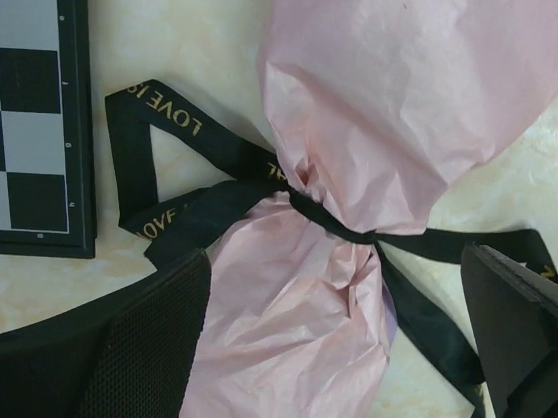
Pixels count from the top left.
### Moving sideways at a steady speed, the black ribbon at pixel column 185, row 221 would exit the picture quickest by heading which way, left or right?
left

### Sideways bump of the black ribbon at pixel column 185, row 221 with the gripper: trailing edge is left or right, camera view?
right

